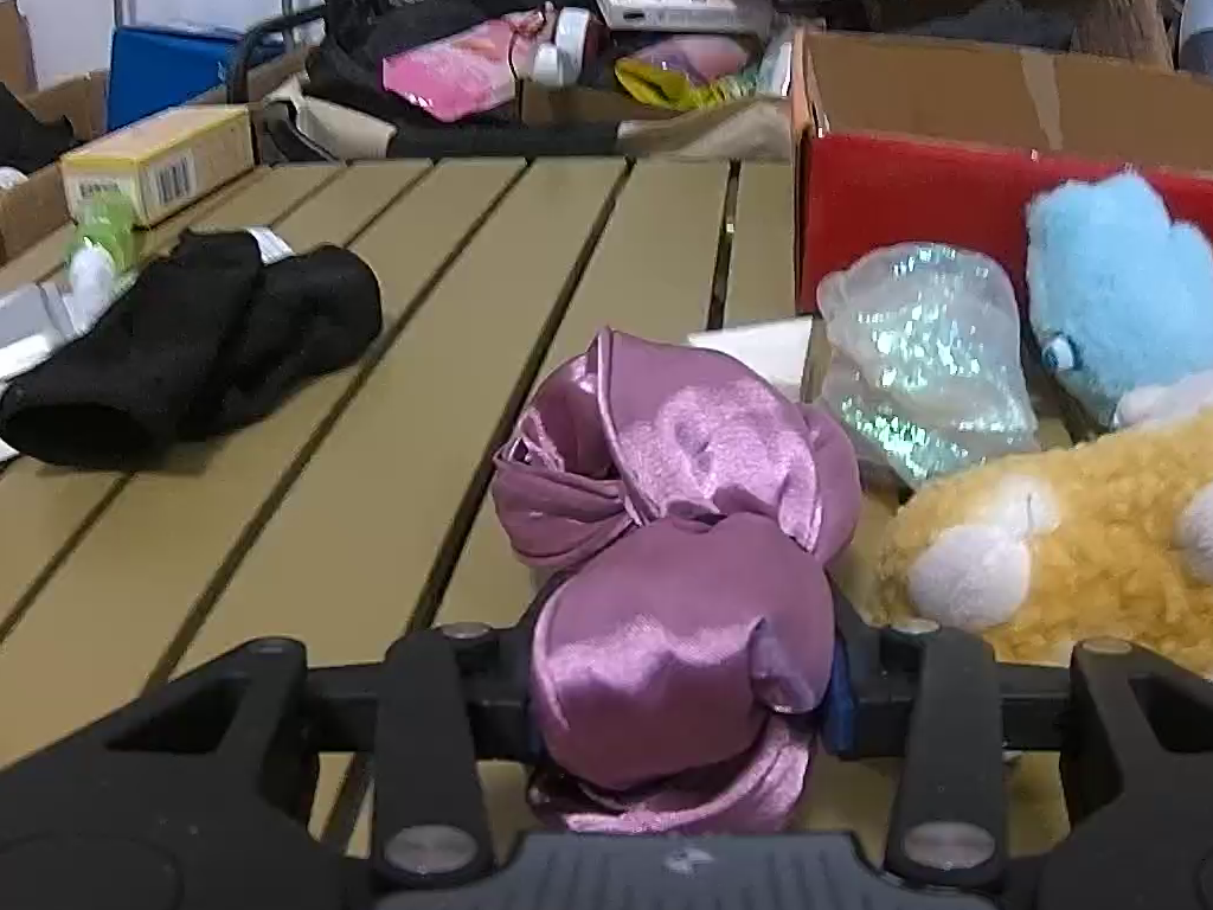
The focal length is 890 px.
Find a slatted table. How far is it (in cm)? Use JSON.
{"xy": [224, 550], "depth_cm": 21.4}
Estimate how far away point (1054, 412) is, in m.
0.28
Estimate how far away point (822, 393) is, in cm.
23.3
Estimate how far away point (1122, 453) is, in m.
0.15
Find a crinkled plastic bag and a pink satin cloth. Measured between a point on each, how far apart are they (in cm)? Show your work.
Crinkled plastic bag: pixel (923, 360), depth ≈ 21.3 cm
Pink satin cloth: pixel (676, 527), depth ≈ 13.1 cm
Gap across the image ≈ 6.5 cm
Depth gap = 21.3 - 13.1 = 8.2 cm
Total distance = √(gap across the image² + depth gap²) = √(6.5² + 8.2²) = 10.5 cm
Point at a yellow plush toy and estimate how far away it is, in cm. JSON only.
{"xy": [1125, 540], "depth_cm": 13.5}
